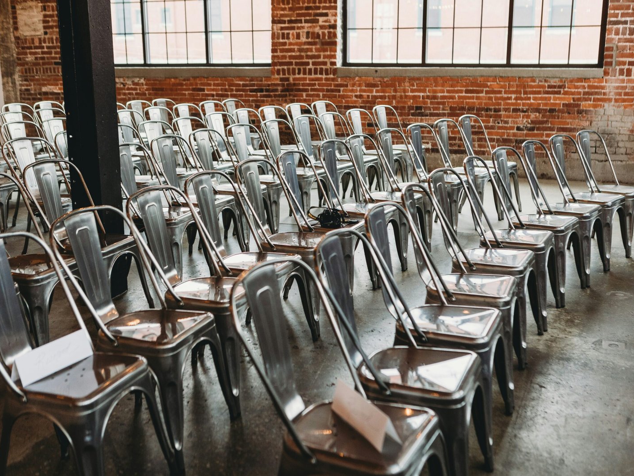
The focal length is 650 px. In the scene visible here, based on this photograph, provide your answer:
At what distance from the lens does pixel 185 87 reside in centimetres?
963

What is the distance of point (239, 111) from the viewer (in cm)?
699

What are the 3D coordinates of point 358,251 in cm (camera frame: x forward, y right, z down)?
(505, 32, 11)

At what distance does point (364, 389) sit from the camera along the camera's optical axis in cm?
204

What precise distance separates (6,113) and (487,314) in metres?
6.52

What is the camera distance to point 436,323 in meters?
2.47

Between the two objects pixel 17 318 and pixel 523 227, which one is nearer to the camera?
pixel 17 318

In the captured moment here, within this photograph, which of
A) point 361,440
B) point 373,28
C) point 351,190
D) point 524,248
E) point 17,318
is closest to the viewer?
point 361,440

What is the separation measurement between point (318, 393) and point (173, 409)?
75cm

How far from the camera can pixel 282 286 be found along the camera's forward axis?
129 inches

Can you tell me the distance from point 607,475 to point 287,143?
24.1 feet

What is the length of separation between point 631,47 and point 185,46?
6029 mm

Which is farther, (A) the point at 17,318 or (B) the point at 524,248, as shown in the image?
(B) the point at 524,248

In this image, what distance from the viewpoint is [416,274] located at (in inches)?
179

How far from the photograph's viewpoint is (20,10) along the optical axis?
1041 centimetres

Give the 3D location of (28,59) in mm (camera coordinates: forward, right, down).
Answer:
(10597, -4680, -2901)

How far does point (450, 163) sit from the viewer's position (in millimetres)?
6126

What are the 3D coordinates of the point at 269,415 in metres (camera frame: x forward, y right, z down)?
(2.71, -0.20, 0.73)

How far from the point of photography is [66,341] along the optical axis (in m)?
2.19

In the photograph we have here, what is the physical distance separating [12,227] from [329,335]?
12.4ft

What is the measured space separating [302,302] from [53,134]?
4430 millimetres

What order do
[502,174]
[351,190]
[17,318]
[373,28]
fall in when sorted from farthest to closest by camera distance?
[373,28], [351,190], [502,174], [17,318]

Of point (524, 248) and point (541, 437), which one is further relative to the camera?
point (524, 248)
